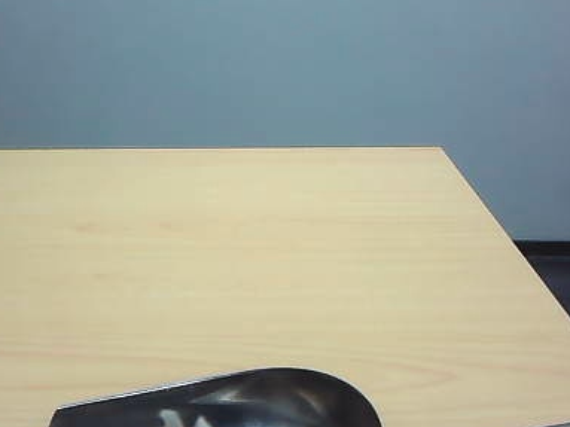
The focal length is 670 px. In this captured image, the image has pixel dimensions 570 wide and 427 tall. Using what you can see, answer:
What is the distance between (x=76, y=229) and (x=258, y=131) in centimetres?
128.7

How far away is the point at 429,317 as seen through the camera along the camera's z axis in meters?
0.45

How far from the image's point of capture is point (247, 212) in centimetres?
58.9

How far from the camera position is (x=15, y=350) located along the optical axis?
407mm

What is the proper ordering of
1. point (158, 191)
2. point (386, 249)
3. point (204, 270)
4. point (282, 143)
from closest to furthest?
point (204, 270) < point (386, 249) < point (158, 191) < point (282, 143)

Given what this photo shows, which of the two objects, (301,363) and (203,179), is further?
(203,179)

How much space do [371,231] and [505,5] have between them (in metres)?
1.41

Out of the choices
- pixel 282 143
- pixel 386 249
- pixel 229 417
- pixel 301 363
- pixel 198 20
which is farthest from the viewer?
pixel 282 143

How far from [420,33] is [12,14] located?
1025mm

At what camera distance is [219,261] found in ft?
1.67

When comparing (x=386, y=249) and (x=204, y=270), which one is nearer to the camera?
(x=204, y=270)

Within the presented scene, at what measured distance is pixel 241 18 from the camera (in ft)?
5.48

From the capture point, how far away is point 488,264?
51.5 cm

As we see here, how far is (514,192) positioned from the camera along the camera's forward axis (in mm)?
2017

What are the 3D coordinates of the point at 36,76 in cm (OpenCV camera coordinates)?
(-62.1, -34.2, 165.0)

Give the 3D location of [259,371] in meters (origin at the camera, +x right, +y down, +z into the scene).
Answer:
(-0.012, 0.074, 0.323)

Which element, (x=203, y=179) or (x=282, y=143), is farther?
(x=282, y=143)

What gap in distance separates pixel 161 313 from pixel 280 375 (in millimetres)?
150

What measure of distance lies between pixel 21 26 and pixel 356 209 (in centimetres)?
130.3

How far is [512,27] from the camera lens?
178.8cm

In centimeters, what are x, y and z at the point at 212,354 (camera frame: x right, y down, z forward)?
(-4.4, 8.4, 40.8)

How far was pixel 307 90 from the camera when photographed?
5.843ft

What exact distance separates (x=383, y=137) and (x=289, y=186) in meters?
1.28
